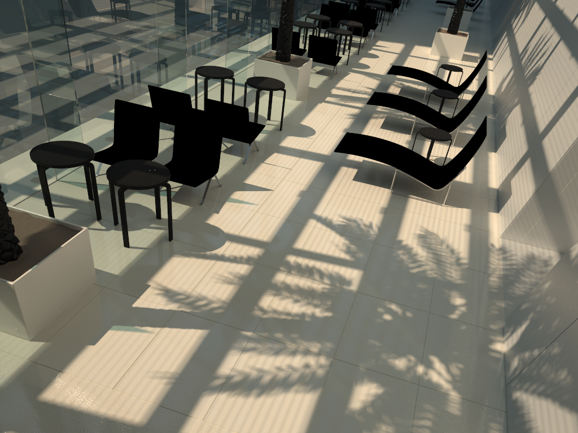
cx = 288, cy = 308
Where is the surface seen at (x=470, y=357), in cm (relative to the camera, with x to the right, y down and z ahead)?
(182, 49, 493)

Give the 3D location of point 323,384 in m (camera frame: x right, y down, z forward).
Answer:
(0.31, 0.69, 4.42)

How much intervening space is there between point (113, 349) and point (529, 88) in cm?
909

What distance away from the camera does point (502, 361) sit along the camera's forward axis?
4.94 m

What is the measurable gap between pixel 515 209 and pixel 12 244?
6.16 metres

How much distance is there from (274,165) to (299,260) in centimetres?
264

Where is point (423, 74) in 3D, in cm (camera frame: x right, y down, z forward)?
(321, -560, 1178)

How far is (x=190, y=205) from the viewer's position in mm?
6583

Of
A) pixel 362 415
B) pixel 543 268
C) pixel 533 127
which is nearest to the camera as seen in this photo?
pixel 362 415

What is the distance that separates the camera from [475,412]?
4381 millimetres

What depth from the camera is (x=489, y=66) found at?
604 inches

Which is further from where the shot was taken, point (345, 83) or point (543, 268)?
point (345, 83)

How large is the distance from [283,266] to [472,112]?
8166 mm

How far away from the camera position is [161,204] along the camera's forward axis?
6.50 meters

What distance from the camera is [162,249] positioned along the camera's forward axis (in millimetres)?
5729

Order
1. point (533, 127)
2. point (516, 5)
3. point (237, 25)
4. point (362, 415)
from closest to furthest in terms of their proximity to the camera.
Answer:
point (362, 415) < point (533, 127) < point (237, 25) < point (516, 5)

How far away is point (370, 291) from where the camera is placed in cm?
558

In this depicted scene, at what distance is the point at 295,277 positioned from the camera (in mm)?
5614

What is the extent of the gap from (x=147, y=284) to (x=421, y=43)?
15.8m

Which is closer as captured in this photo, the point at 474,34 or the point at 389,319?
the point at 389,319

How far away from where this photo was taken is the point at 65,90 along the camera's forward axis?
5808 millimetres

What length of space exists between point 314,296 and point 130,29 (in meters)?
5.10
